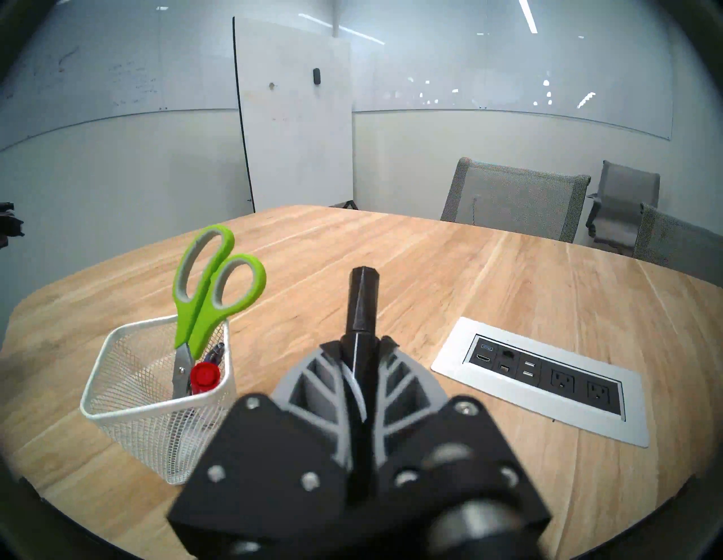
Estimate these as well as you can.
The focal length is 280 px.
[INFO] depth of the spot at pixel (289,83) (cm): 196.2
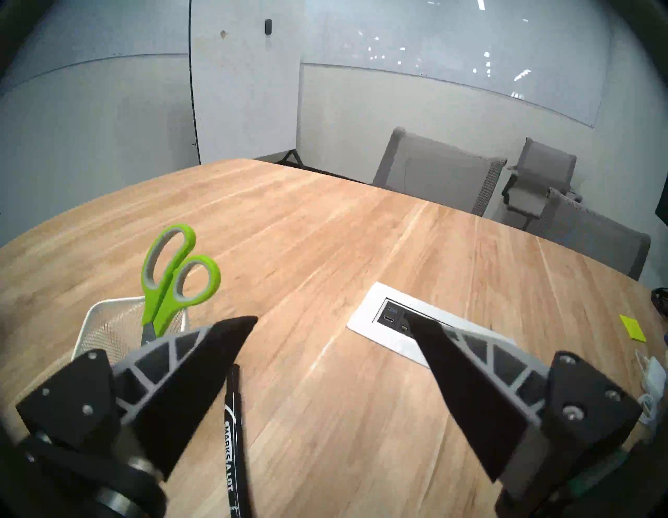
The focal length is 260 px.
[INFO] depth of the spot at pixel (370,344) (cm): 34.2
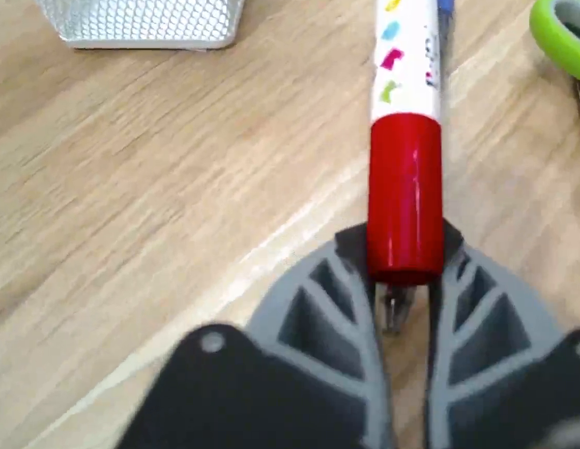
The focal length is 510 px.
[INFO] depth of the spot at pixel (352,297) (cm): 9.1
